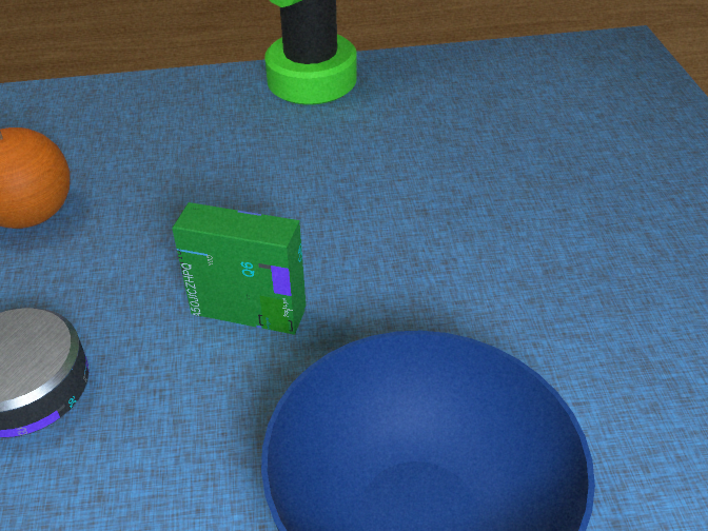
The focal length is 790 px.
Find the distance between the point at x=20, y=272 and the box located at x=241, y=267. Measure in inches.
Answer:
roughly 7.8 in
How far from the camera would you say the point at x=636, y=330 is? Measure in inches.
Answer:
21.5 in from the camera.
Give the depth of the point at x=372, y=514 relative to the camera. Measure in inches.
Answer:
Estimated at 17.5 in.
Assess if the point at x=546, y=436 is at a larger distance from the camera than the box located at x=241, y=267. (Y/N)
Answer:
N
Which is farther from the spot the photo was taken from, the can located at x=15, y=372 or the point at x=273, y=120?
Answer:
The point at x=273, y=120, by depth.
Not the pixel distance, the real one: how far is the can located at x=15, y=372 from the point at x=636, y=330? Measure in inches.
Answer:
Close to 16.0 in.
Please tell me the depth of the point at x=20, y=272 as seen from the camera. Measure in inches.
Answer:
Approximately 23.4 in.
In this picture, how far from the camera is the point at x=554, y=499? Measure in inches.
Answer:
Close to 16.6 in.
